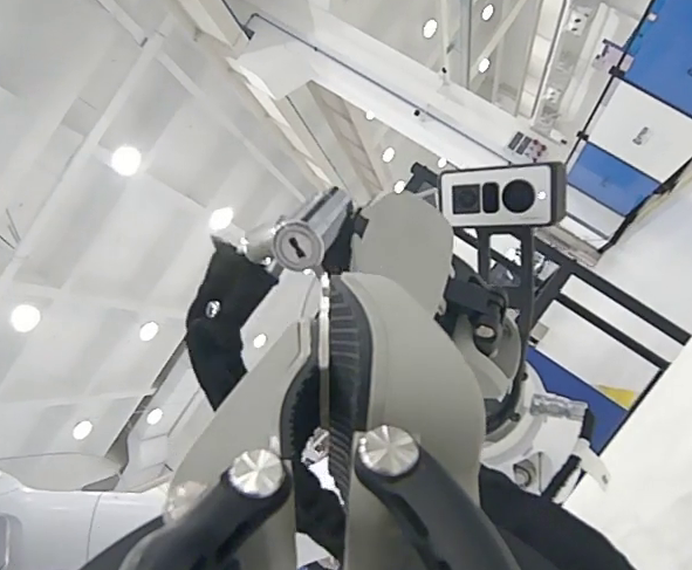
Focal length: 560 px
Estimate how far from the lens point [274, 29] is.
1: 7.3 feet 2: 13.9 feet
2
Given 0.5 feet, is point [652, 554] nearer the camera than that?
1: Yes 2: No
2
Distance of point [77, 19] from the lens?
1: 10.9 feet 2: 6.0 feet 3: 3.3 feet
1
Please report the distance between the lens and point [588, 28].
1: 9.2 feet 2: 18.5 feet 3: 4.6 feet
2
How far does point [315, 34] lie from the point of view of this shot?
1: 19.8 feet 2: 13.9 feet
2
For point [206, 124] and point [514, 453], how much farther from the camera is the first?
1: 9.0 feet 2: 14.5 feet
2
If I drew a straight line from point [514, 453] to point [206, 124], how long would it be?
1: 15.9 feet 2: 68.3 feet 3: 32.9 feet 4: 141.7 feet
1
